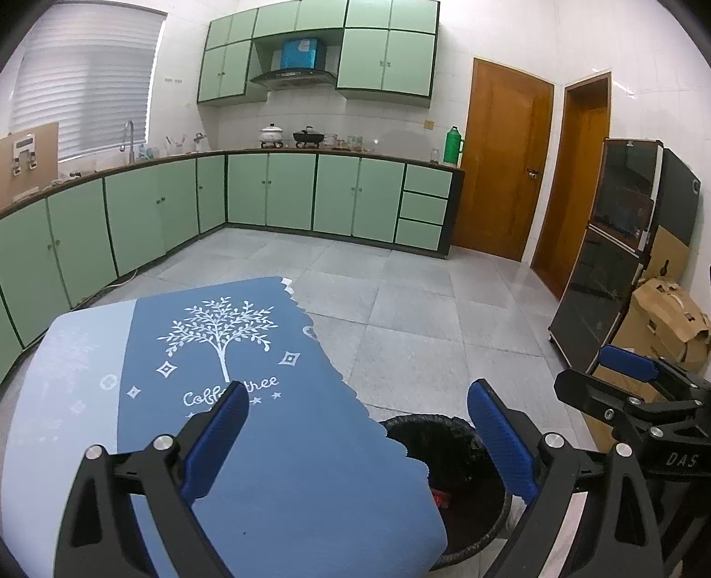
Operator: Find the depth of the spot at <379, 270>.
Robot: roughly 76.6 in
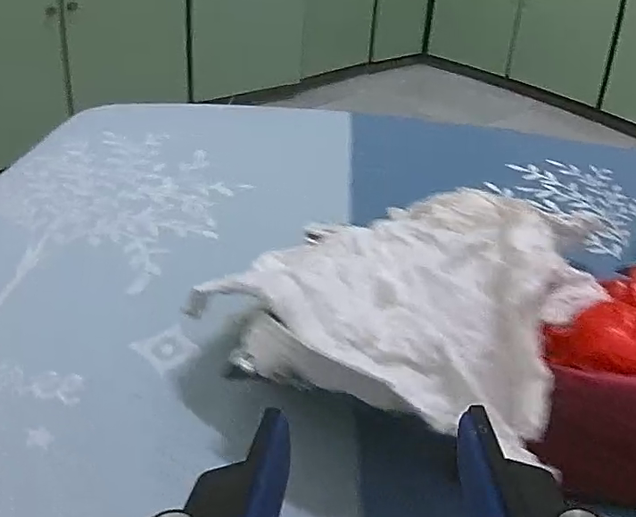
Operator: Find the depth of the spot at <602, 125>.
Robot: roughly 80.2 in
